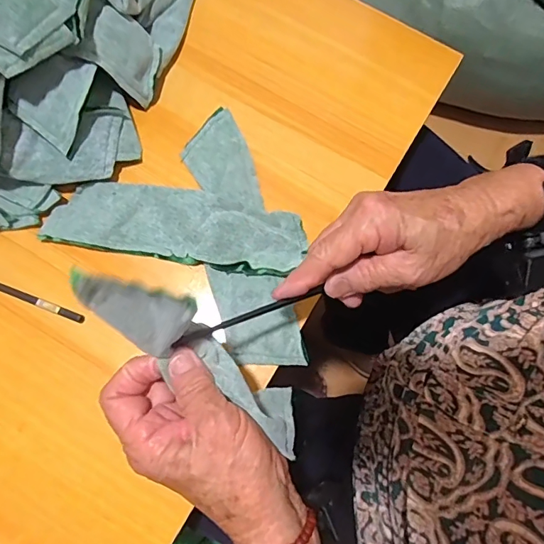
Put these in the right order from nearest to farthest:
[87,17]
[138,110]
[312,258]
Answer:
[312,258], [87,17], [138,110]

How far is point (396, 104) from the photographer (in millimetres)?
436

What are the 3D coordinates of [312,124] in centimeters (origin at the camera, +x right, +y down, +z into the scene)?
(3.9, -14.0, 43.1)

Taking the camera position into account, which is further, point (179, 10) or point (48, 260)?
point (179, 10)

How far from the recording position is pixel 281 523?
0.853 feet

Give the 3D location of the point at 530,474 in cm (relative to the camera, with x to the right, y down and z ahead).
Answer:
(13.3, 10.4, 23.4)

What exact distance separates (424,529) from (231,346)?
190 mm

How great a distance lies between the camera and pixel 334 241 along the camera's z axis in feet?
0.982

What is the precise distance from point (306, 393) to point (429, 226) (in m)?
0.538

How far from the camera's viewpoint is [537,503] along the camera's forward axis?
0.218 m

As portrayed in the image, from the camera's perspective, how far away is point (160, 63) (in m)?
0.422

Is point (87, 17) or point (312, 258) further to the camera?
point (87, 17)

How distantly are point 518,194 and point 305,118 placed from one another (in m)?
0.209

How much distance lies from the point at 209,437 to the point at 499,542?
15.6 centimetres

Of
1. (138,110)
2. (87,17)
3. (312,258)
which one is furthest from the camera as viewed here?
(138,110)

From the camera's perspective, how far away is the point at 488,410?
0.290 meters

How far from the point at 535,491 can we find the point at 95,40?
43.4 cm

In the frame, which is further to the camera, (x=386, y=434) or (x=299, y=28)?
(x=299, y=28)

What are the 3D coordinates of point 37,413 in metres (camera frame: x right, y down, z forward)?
(-0.191, 0.116, 0.371)

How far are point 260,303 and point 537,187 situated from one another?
8.72 inches

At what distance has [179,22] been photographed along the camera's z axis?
1.438 ft

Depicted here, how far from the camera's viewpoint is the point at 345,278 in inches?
12.59

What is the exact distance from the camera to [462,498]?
25.2 centimetres
